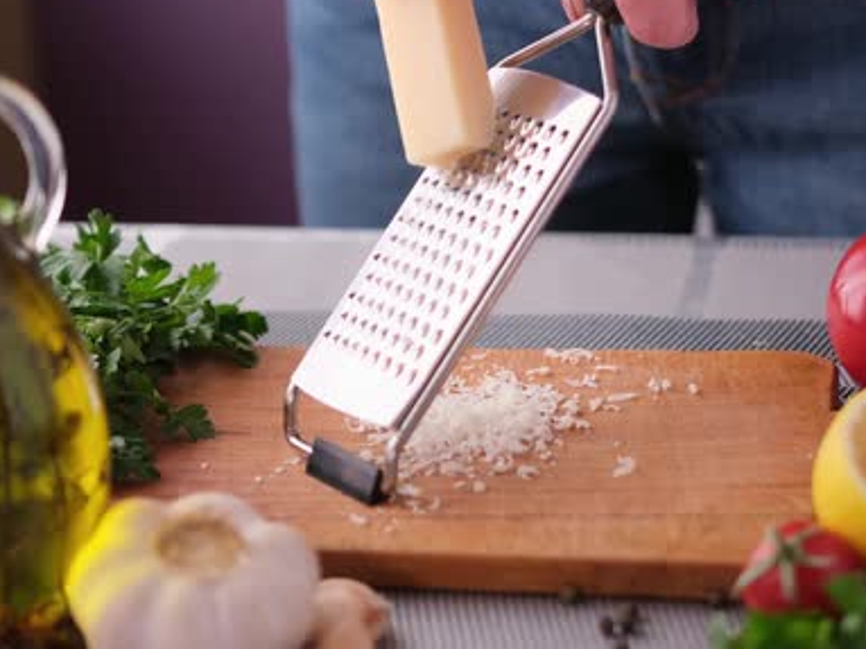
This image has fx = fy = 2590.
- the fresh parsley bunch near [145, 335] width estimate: 8.1 centimeters
